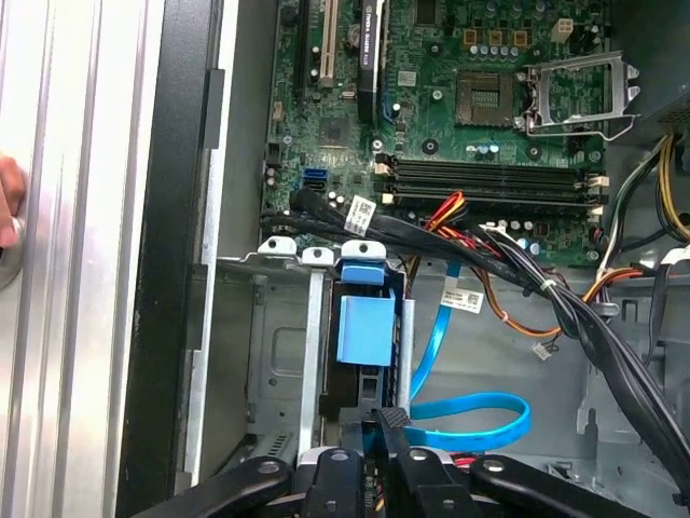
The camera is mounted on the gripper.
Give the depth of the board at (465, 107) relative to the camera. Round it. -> Looking through the camera, the board at (465, 107) is about 31 cm away.
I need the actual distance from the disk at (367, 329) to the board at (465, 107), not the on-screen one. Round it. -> As the crow flies, the disk at (367, 329) to the board at (465, 107) is 22 cm.
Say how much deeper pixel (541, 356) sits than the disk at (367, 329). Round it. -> From the camera, pixel (541, 356) is more distant than the disk at (367, 329) by 14 cm.
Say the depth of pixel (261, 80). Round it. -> The depth of pixel (261, 80) is 29 cm.
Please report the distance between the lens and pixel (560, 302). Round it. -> The distance from the camera to pixel (560, 302) comes out to 23 cm.
